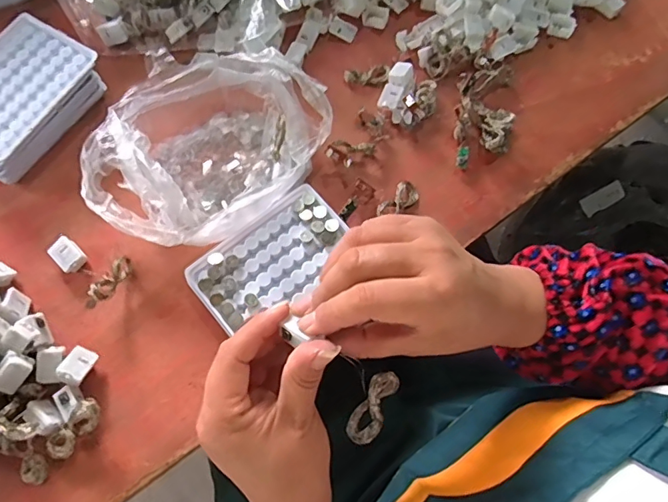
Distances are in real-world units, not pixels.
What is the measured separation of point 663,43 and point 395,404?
0.479 m

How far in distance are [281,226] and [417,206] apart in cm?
12.7

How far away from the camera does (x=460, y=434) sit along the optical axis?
34.9cm

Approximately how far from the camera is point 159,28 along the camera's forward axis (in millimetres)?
499

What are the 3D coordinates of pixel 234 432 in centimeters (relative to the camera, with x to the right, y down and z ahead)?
(-5.3, 9.7, 25.9)

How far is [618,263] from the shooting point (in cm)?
31.9

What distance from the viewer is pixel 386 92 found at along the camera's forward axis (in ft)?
1.583

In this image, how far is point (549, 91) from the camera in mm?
503

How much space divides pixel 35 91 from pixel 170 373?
0.278 m

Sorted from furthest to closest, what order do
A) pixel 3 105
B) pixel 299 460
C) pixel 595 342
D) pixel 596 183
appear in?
pixel 596 183 → pixel 3 105 → pixel 595 342 → pixel 299 460

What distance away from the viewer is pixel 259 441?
0.858 feet

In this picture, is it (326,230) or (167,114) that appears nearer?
(326,230)

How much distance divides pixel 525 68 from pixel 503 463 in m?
0.398

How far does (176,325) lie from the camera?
40.1cm

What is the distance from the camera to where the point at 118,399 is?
0.380 meters

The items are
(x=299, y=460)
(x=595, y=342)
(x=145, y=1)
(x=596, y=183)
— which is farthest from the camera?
(x=596, y=183)

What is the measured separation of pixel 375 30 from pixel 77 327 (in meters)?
0.412

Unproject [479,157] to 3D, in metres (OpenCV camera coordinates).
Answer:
(0.139, -0.090, 0.465)

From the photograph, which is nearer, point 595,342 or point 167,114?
point 595,342

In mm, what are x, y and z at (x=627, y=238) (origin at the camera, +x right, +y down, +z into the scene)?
(538, -23, 888)

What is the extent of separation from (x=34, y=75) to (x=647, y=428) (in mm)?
536

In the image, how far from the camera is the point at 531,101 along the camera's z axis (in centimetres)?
49.7

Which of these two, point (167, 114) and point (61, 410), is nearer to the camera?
point (61, 410)
